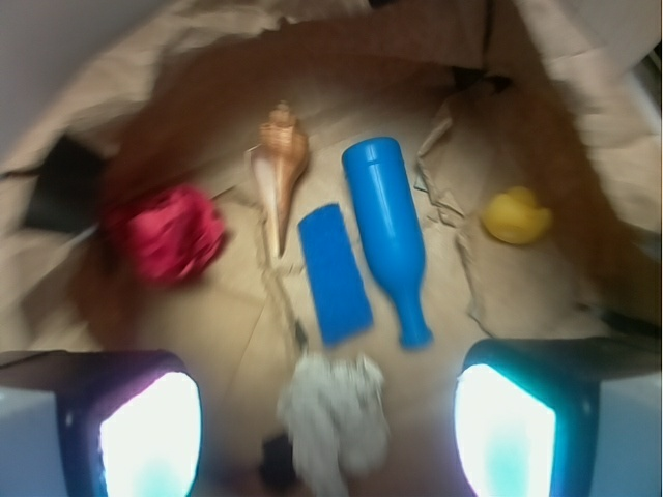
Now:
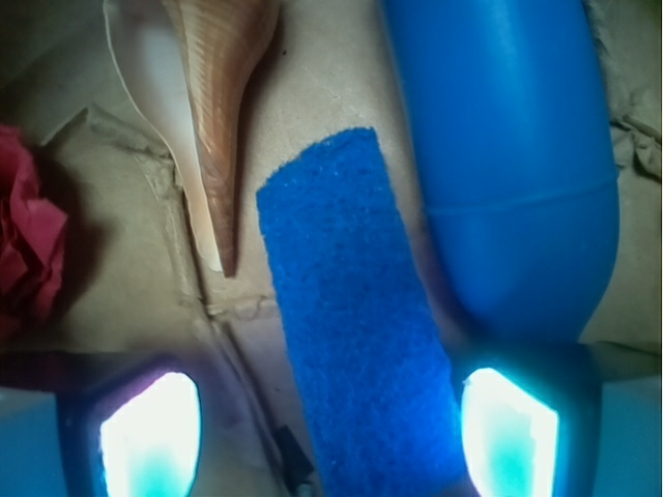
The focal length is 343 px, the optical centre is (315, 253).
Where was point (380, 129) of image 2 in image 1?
[343, 203]
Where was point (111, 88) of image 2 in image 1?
[238, 178]
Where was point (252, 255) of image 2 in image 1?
[290, 249]
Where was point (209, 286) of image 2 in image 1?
[271, 261]
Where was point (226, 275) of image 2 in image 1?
[278, 257]
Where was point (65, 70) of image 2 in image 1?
[218, 168]
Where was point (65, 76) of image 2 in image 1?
[218, 170]
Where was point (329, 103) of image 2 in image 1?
[324, 192]
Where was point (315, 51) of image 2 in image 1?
[319, 171]
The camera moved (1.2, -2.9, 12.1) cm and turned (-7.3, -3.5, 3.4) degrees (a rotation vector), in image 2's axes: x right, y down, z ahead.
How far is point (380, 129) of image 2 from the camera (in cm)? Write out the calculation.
Same point in image 1: (343, 203)
Lens distortion: small
With the camera's turn undone = (343, 203) rotated by (7.3, 3.5, -3.4) degrees = (361, 154)
Disparity in y = 154 - 129 = 25 px
Pixels from centre = 154 - 253 = -99 px
Depth = (focal length · move down - pixels from centre · move ahead) / disparity = (343 · (-2.9) - (-99) · 12.1) / 25 = (-994.7 - (-1197.9)) / 25 = 203.2 / 25 = 8.1 cm
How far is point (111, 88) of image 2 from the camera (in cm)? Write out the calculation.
Same point in image 1: (238, 178)
Lens distortion: too large to triangulate
Depth ≈ 7.7 cm
